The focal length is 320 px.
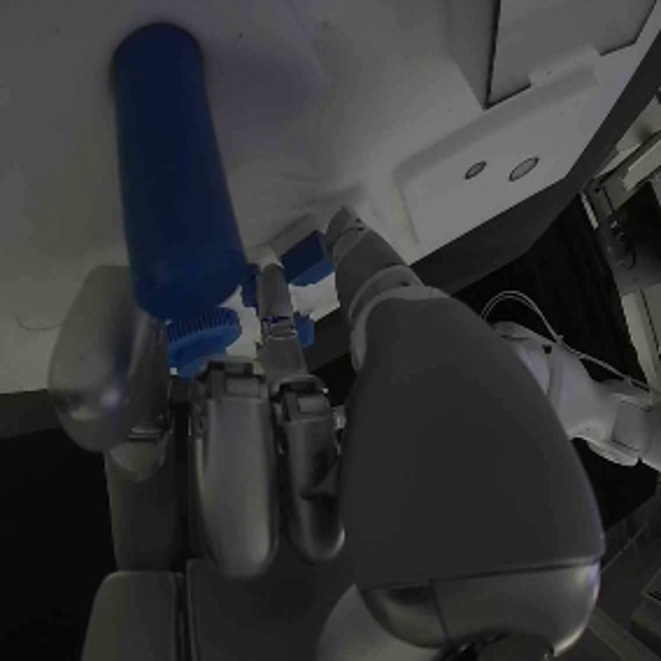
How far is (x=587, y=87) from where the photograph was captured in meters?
0.10

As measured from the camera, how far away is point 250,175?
0.10 meters

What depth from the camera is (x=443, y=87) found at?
0.318ft

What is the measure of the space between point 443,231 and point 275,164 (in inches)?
6.82

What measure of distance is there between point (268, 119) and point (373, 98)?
4.3cm

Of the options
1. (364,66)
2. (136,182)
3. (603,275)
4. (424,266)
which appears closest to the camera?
(136,182)

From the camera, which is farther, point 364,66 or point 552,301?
point 552,301

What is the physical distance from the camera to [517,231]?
38.4cm

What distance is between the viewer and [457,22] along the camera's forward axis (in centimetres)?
6.7

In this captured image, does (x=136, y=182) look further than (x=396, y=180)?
No

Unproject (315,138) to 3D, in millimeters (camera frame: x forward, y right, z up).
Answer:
(101, -6, 53)

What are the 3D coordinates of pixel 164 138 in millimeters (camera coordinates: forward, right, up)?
(36, -22, 21)

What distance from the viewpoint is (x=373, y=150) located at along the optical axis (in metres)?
0.12

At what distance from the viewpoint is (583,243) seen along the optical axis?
1.08 m

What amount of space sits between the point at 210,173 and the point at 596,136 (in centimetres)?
29.5

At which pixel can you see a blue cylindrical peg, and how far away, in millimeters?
[178, 166], 36 millimeters

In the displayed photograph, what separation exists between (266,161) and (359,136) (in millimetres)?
35

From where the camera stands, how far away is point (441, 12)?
6.8 cm
